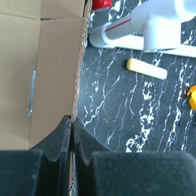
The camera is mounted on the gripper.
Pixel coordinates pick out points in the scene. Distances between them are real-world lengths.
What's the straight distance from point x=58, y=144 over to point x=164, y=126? 42.3 centimetres
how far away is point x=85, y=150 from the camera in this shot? 7.9 centimetres
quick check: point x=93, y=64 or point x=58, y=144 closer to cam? point x=58, y=144
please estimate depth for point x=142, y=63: 37.8 centimetres
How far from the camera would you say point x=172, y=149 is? 48.9 centimetres
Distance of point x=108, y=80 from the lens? 35.5 centimetres
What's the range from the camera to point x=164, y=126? 46.3 centimetres
